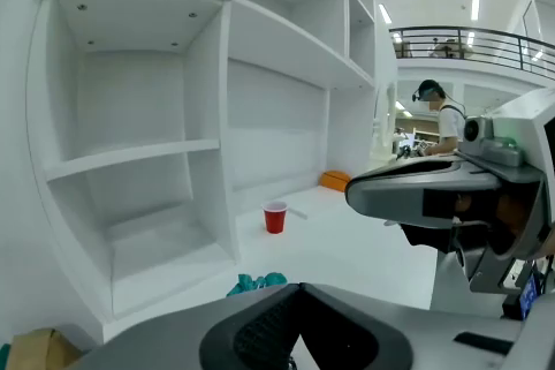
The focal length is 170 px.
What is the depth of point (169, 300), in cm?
24.6
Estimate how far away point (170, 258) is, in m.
0.337
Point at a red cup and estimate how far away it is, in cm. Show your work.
Position in the image: (275, 216)
Edges: (275, 201), (275, 233)
Apparent size = 233 - 201 = 32 px
Real size ≈ 9.3 cm
Distance from the camera = focal length · real size / apparent size = 170 · 9.3 / 32 = 49.4 cm
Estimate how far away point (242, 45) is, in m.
0.347
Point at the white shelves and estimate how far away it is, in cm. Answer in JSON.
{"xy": [162, 150], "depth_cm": 20.2}
